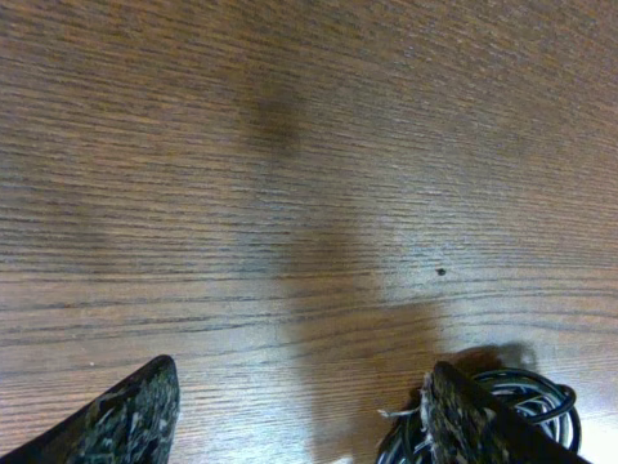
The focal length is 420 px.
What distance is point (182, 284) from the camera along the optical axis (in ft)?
0.382

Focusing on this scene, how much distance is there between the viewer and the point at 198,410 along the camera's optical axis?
13.9cm

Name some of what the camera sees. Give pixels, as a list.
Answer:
- small cable coil (538, 400)

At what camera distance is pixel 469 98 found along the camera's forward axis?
4.93 inches

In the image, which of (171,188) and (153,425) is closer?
(153,425)

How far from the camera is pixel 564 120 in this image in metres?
0.144

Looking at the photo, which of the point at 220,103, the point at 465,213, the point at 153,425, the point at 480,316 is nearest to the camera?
the point at 153,425

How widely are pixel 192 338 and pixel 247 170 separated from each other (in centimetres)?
5.4

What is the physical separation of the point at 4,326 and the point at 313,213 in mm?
84

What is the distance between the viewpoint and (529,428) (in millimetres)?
64

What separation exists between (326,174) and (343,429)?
0.373 ft

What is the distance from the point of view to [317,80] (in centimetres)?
10.6

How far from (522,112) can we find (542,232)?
56mm

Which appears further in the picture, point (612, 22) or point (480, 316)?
point (480, 316)

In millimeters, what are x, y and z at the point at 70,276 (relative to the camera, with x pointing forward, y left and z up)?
(104, 59, -11)

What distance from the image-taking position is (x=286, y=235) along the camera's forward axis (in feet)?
0.401

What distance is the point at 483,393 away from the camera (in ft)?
0.245

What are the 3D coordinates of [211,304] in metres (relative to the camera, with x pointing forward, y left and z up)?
(0.123, 0.029, -0.021)
